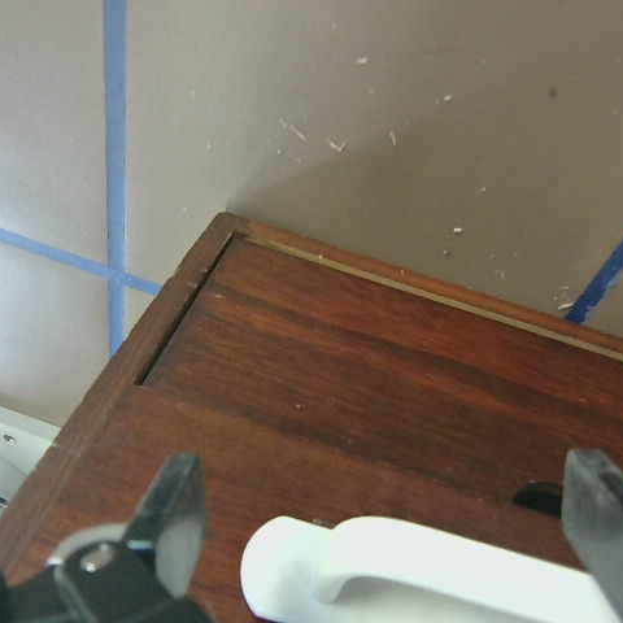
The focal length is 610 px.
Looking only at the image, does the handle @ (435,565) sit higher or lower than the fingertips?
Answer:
lower
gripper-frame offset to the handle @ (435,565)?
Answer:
right: 0.6 in, then down: 1.4 in, then forward: 0.2 in
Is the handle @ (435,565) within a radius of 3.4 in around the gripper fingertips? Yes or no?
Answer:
yes
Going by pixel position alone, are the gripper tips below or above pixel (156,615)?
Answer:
above
